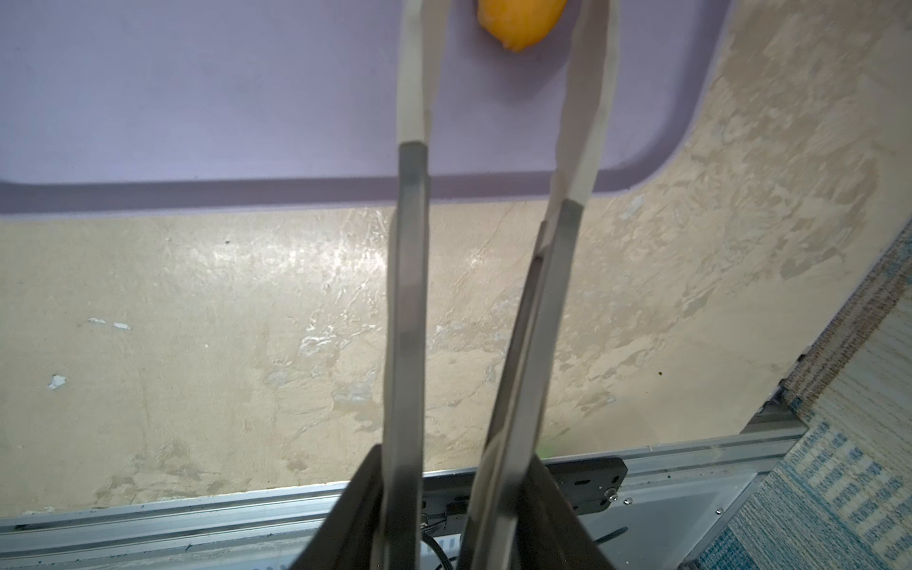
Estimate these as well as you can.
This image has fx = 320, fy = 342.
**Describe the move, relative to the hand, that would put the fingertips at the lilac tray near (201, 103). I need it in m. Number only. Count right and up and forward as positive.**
[-0.10, 0.09, 0.08]

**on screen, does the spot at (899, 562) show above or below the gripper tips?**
below

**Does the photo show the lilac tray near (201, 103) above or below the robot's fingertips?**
above

